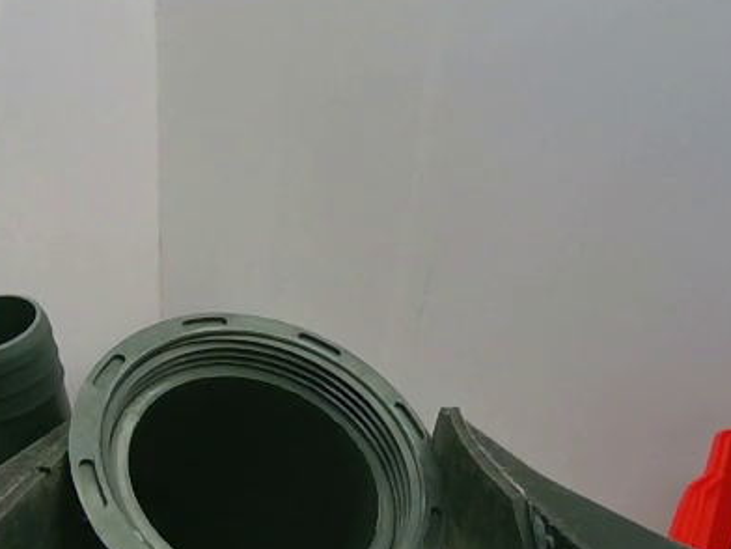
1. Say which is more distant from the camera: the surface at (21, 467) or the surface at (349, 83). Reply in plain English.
The more distant is the surface at (349, 83).
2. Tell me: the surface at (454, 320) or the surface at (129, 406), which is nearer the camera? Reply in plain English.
The surface at (129, 406) is closer.
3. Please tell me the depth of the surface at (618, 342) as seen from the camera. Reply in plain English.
About 69.2 centimeters from the camera.
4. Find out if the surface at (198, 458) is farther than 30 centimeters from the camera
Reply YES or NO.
NO
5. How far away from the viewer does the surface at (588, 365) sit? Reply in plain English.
Around 71.4 centimeters.
